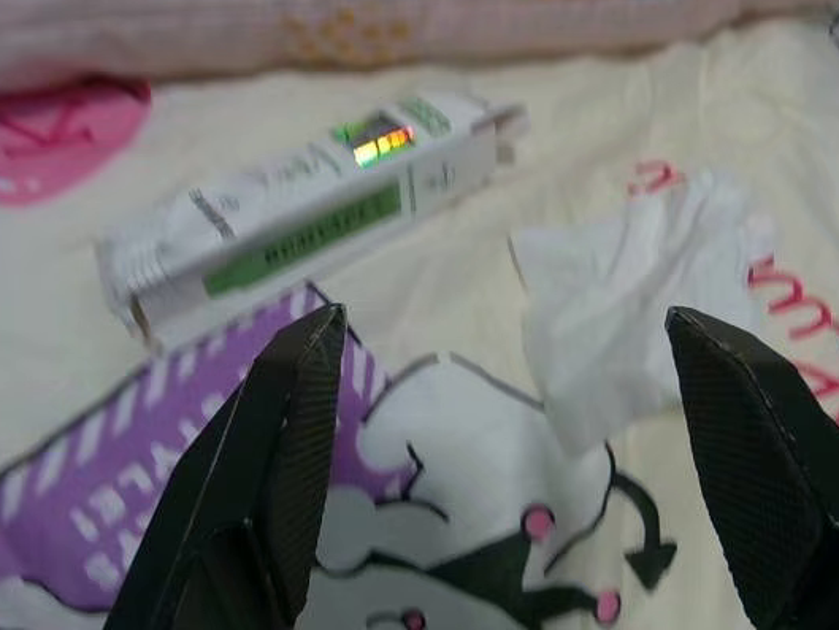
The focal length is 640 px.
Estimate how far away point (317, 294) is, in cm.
22.3
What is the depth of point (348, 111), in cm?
26.4
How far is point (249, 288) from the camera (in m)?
0.213
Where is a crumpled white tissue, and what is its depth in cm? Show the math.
Position in the image: (632, 299)
Edge pixels: (524, 351), (746, 279)
Span in the image = sqrt((746 - 524)**2 + (351 - 279)**2) = 233 px
Physical span ~ 8.2 cm
Distance from the camera = focal length * physical span / span in the image = 640 * 8.2 / 233 = 22.5 cm
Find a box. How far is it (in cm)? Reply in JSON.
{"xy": [314, 208], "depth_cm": 21.4}
